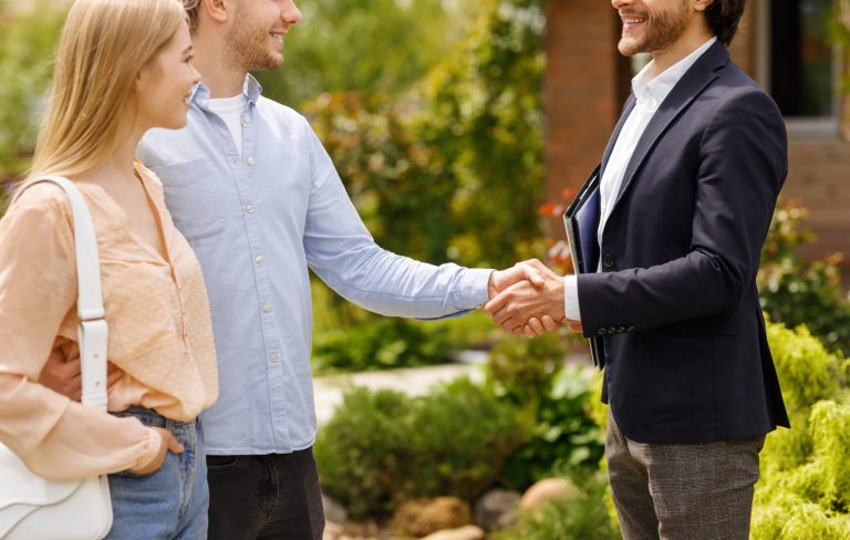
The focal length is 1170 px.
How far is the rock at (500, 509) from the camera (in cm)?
544.5
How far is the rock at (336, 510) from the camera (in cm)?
555.1
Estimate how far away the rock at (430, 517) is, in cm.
533.6
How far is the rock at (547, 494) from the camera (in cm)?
511.3
